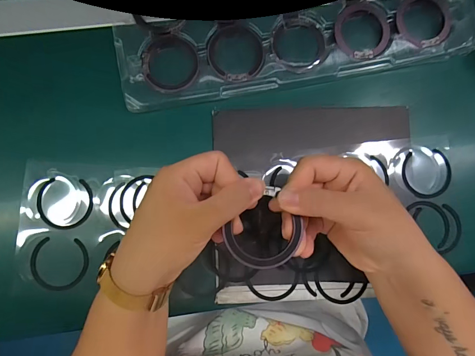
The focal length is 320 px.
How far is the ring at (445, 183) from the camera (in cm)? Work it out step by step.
Opposite edges: (401, 173), (451, 173)
True span ≈ 5.2 cm
Span in the image = 451 − 401 = 50 px
Distance from the camera = focal length × true span ÷ span in the image = 320 × 5.2 ÷ 50 = 33.3 cm
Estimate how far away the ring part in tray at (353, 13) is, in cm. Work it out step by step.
Opposite edges: (362, 1), (362, 59)
True span ≈ 6.1 cm
Span in the image = 59 − 1 = 58 px
Distance from the camera = focal length × true span ÷ span in the image = 320 × 6.1 ÷ 58 = 33.7 cm
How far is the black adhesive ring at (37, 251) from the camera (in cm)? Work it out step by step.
Opposite edges: (29, 263), (89, 263)
True span ≈ 5.7 cm
Span in the image = 89 − 29 = 60 px
Distance from the camera = focal length × true span ÷ span in the image = 320 × 5.7 ÷ 60 = 30.4 cm
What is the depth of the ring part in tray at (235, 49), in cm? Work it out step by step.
Opposite edges: (234, 20), (234, 81)
True span ≈ 6.2 cm
Span in the image = 81 − 20 = 61 px
Distance from the camera = focal length × true span ÷ span in the image = 320 × 6.2 ÷ 61 = 32.5 cm
